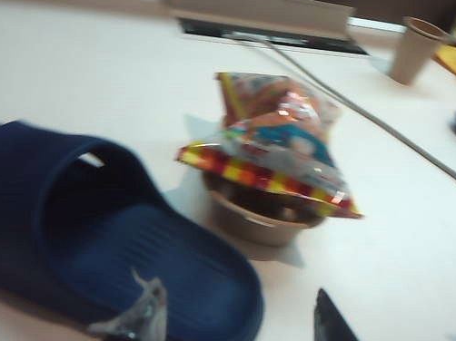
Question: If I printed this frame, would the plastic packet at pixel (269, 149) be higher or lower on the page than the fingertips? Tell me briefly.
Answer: The plastic packet at pixel (269, 149) is higher in the frame.

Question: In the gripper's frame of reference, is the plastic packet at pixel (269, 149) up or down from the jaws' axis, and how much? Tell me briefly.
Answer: You'd move 0.078 m down.

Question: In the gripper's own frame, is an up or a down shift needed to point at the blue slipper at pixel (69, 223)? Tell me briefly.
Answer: You'd move down.

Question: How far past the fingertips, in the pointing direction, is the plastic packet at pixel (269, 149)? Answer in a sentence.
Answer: The plastic packet at pixel (269, 149) lies ahead of the gripper tips, along the gripper axis, by 0.203 m.

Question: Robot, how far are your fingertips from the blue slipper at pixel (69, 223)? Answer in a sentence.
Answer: The blue slipper at pixel (69, 223) is located 0.241 m from the end effector's fingertips.

